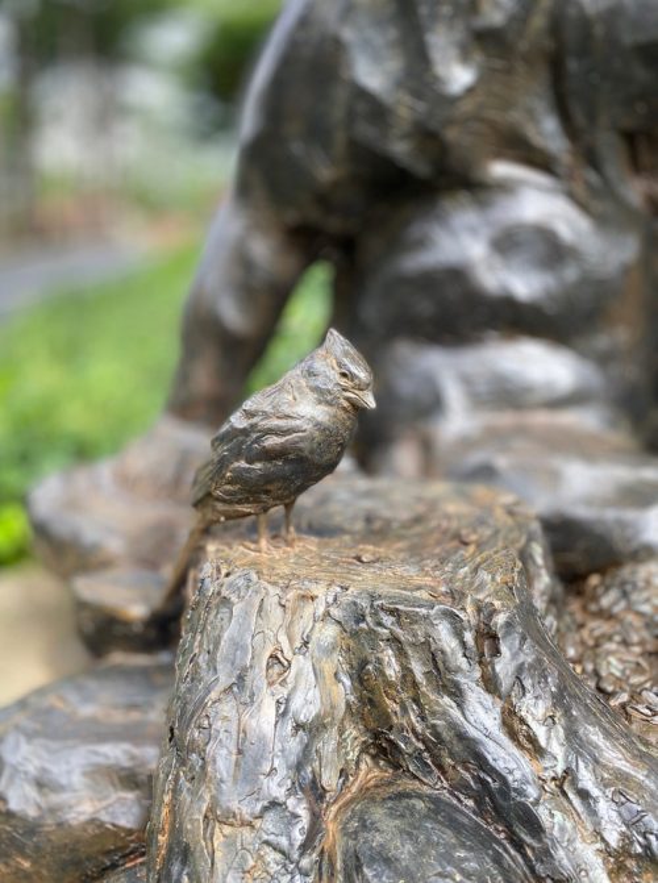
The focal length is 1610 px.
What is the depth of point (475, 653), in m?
0.804
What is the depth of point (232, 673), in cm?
79.7
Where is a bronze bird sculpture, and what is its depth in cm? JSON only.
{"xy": [280, 442], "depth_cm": 84.1}
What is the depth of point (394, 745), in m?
0.801
